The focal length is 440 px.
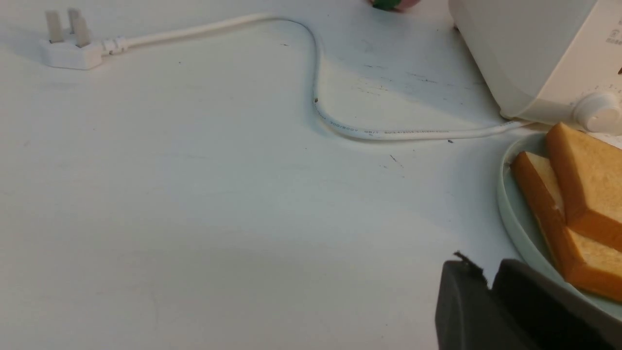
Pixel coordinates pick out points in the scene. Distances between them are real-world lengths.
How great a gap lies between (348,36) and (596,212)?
27.0 cm

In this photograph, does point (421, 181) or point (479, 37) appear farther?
point (479, 37)

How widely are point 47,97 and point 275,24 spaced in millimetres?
213

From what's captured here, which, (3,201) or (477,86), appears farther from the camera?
(477,86)

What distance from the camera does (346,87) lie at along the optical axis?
36.7 cm

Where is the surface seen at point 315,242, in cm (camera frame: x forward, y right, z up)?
(24.4, 0.1, -3.5)

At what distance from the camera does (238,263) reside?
22.1 centimetres

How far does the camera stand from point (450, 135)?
0.355 metres

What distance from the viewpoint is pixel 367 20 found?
18.62 inches

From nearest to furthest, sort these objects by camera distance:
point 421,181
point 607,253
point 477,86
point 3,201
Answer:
1. point 3,201
2. point 607,253
3. point 421,181
4. point 477,86

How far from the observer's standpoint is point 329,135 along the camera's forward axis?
31.6 cm

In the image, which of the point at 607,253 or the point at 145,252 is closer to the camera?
the point at 145,252

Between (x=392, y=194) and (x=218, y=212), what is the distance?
11.6cm

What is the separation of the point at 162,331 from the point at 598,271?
23.2 centimetres

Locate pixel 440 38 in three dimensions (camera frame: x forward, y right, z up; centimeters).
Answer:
(49.3, 14.2, 15.9)

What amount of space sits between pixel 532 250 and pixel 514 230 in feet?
0.060

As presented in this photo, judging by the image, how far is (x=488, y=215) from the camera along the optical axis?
30.1 centimetres

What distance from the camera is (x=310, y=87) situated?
35.2cm

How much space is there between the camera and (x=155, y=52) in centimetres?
32.7

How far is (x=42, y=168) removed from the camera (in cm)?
22.9

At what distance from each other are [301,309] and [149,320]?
0.069 metres

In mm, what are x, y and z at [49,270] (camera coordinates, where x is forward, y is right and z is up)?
(193, -116, -39)

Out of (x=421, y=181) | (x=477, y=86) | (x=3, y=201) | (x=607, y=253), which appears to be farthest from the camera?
(x=477, y=86)
